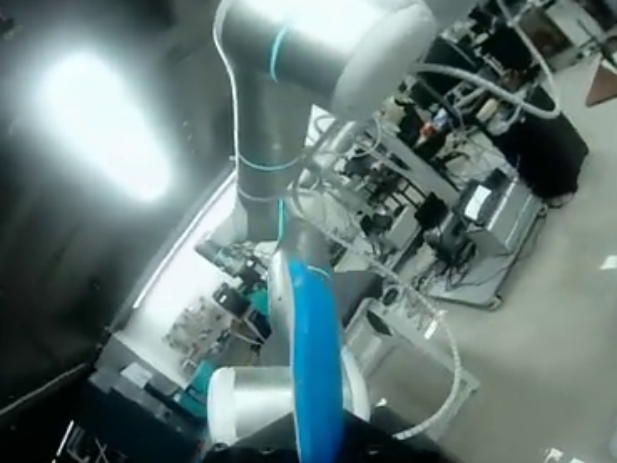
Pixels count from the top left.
[request] what's the real distance point (76, 61) to point (84, 323)
Tell me briefly.
[reply] Approximately 3133 mm.
[request] What is the distance between the camera and point (315, 50)? Tell me briefly.
[reply] Maybe 257 mm.
[request] Could you estimate how far point (27, 310) is from the camera? Tell me briefly.
[reply] It's about 2219 mm away.
[request] Is the distance from the camera to point (76, 61) smaller than the distance from the camera to point (370, 69)? True or false?
[reply] false
[request] Which of the two, point (392, 19) or point (550, 256), is further from the camera? Tell me briefly.
[reply] Point (550, 256) is the more distant one.
[request] At what distance from the camera does point (84, 323) appear? Tell me briefly.
[reply] 3306 mm or so.
